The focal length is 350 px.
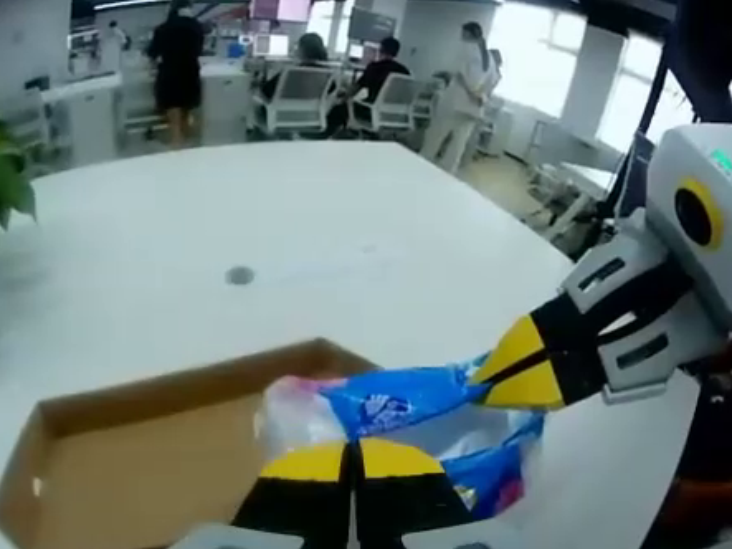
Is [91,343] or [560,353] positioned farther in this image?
[91,343]

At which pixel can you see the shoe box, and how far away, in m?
[126, 462], 0.195 m

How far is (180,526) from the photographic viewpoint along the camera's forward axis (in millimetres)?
148

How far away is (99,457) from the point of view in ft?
0.630

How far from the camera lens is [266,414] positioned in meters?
0.129

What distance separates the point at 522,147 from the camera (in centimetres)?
443.4

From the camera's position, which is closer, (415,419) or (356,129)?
(415,419)

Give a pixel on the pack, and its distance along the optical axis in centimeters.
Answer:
(415,417), 13.6 centimeters

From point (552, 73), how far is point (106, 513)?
5.466 meters

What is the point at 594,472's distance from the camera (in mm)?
302

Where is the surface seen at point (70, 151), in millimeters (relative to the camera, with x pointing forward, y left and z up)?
(1986, 2442, 1056)

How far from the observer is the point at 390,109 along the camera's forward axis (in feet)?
9.432

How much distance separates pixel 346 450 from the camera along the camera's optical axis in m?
0.101

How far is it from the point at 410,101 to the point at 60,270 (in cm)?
313.8

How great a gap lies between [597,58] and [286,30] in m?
3.895

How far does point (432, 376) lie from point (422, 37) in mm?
6579

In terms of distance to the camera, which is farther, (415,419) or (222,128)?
(222,128)

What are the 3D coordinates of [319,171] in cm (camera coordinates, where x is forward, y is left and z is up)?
(82.7, 11.2, 25.4)

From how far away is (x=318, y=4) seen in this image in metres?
4.314
